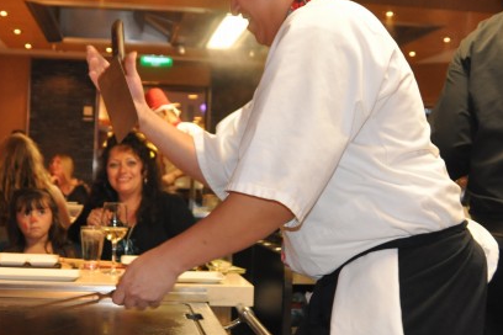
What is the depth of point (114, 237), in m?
2.094
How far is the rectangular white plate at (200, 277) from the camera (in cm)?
183.6
